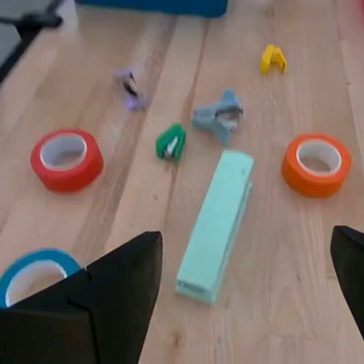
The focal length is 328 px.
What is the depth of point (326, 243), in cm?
28.6
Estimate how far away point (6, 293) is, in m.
0.23
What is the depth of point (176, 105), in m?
0.38
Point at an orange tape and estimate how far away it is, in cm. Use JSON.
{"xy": [316, 165], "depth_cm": 33.2}
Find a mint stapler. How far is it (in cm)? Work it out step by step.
Location: (215, 228)
Opposite edges: (193, 298), (239, 151)
Span in the image = sqrt((239 - 193)**2 + (298 - 151)**2) = 154 px
True span ~ 12.2 cm
Distance from the camera = focal length * true span / span in the image = 328 * 12.2 / 154 = 26.0 cm
